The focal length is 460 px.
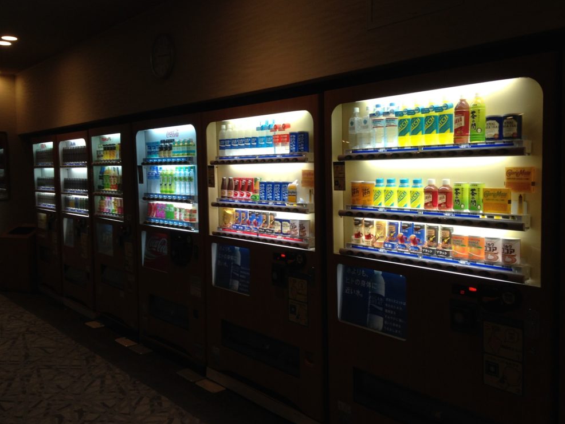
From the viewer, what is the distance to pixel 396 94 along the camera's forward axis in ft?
7.93

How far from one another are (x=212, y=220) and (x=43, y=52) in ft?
11.8

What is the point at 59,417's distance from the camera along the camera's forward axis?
3.19 m

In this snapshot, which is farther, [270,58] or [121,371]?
[121,371]

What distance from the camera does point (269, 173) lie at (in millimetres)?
3563

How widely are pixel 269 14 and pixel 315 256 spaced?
166cm

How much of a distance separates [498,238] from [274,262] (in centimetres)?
147

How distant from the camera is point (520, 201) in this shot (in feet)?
6.90

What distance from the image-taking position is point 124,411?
3.26 meters

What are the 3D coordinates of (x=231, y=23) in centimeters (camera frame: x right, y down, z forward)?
(-38, -139, 336)

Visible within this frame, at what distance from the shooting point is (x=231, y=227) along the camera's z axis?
3.72m

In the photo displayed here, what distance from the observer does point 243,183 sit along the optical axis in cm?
355

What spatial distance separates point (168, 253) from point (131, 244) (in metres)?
0.66

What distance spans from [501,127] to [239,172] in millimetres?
2160

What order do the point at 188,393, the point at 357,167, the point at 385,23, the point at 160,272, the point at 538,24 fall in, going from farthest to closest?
the point at 160,272 > the point at 188,393 > the point at 357,167 > the point at 385,23 > the point at 538,24

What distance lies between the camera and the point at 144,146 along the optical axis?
4573 millimetres

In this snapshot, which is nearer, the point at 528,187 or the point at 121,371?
the point at 528,187

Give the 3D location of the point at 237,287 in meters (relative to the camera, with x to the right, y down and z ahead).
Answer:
(-0.35, 0.58, 3.54)

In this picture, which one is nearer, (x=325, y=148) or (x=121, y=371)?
(x=325, y=148)

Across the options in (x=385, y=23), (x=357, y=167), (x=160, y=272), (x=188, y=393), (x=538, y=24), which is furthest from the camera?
(x=160, y=272)

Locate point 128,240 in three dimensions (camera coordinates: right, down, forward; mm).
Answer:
(-1567, 292, 4674)

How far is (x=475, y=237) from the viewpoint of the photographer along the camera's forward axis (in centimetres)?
230

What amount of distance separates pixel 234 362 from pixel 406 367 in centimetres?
153
